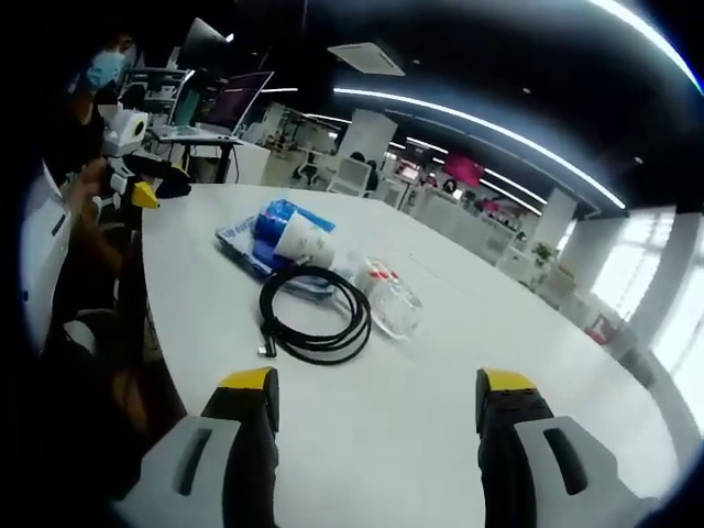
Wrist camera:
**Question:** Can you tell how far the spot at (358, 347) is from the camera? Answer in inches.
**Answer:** 10.4 inches

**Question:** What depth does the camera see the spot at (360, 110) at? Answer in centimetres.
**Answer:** 463.2 centimetres

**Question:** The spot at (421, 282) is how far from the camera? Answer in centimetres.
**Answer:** 51.0 centimetres

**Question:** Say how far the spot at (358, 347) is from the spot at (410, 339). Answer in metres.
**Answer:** 0.089 metres

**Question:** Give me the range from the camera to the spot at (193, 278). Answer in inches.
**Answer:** 9.1 inches

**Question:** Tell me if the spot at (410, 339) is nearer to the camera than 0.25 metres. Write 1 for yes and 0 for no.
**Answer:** 0

